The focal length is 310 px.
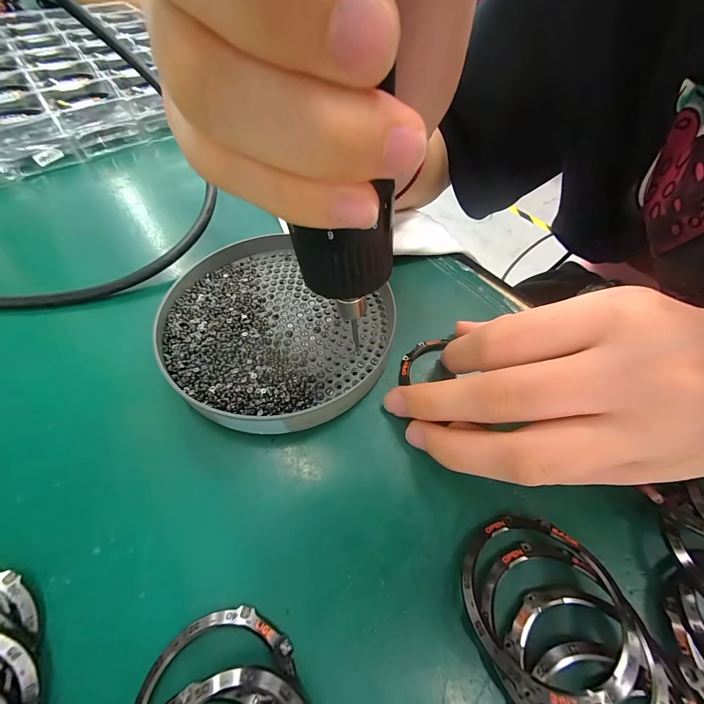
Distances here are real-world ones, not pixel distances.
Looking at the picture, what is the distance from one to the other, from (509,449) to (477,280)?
4.73 inches

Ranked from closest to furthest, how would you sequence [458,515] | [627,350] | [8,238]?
[627,350] → [458,515] → [8,238]

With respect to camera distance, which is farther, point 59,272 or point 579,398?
point 59,272

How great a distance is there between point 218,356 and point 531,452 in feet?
0.420

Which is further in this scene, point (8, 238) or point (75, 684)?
point (8, 238)

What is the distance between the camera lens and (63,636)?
9.8cm

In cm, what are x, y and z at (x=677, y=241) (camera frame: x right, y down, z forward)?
(20.1, -6.8, 19.2)

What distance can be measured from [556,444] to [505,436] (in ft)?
0.046

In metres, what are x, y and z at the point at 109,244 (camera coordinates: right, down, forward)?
(-0.296, -0.131, 0.380)

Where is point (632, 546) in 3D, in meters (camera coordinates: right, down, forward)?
(0.106, 0.074, 0.118)

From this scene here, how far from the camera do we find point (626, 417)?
9.1 centimetres

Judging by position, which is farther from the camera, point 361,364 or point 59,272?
point 59,272

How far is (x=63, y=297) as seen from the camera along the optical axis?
17.4 centimetres

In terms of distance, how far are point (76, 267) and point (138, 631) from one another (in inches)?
16.55

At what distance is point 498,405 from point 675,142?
20.1 centimetres

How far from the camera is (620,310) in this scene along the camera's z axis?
0.096 meters

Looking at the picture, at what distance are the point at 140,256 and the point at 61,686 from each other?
43.3 cm

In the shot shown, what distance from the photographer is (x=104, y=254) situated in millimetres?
381

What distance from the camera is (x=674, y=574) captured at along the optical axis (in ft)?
0.357

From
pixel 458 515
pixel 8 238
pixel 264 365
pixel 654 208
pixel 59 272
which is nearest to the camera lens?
pixel 458 515

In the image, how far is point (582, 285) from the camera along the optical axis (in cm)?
30.7

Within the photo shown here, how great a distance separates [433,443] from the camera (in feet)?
0.384

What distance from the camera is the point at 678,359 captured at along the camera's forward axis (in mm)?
87
